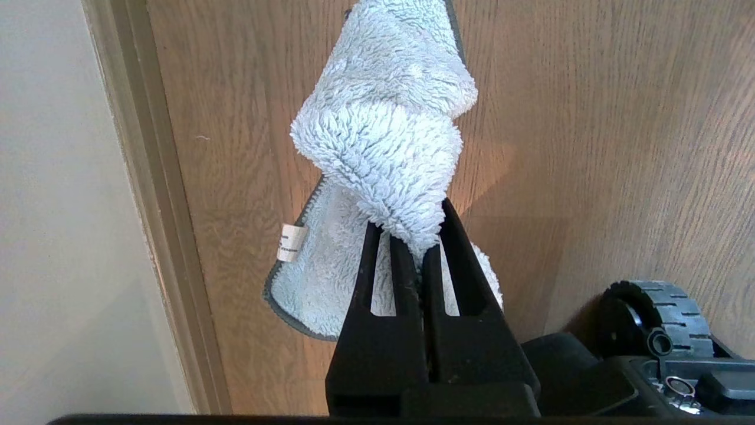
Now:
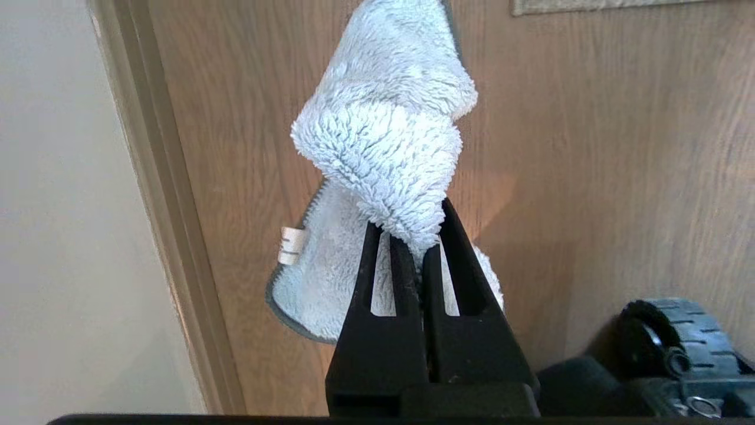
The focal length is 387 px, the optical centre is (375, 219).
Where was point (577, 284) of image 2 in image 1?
[565, 262]
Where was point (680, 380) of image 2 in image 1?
[659, 359]
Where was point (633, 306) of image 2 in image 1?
[618, 287]
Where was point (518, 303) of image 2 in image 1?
[505, 277]
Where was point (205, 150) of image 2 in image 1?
[190, 93]
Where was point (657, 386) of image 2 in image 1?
[637, 364]
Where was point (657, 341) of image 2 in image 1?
[638, 321]
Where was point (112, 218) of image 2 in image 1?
[84, 156]
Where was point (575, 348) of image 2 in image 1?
[556, 324]
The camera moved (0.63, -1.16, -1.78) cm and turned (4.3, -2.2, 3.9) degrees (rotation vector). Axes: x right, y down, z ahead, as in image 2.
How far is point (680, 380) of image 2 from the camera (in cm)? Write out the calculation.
Match in image 1: (659, 359)
Lens distortion: small
With the camera's turn undone = (659, 359) rotated by (-4.3, 2.2, -3.9) degrees = (702, 376)
Disparity in x = 702 − 680 = 22 px
Pixels from centre = 702 − 375 = 327 px
Depth = (focal length × move right − pixels from centre × move ahead) ÷ disparity = (387 × 0.63 − 327 × (-1.78)) ÷ 22 = (243.81 − (-582.06)) ÷ 22 = 825.87 ÷ 22 = 37.5 cm
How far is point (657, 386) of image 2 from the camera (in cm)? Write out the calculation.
Match in image 1: (637, 364)
Lens distortion: small
With the camera's turn undone = (637, 364) rotated by (-4.3, 2.2, -3.9) degrees = (679, 383)
Disparity in x = 679 − 657 = 22 px
Pixels from centre = 679 − 375 = 304 px
Depth = (focal length × move right − pixels from centre × move ahead) ÷ disparity = (387 × 0.63 − 304 × (-1.78)) ÷ 22 = (243.81 − (-541.12)) ÷ 22 = 784.93 ÷ 22 = 35.7 cm
